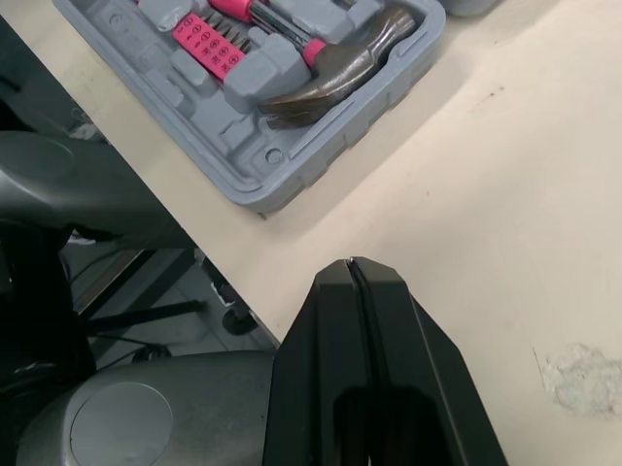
### What's the distance to pixel (246,259) from the camera position (mm)?
It's 173 millimeters away.

### Please report the distance between the lens and the tool case at (255,183). (Unit: mm)
Estimated at 159 millimeters.

### From this vantage point, how far off is pixel (508,146) (mm)?
It's 161 millimeters away.

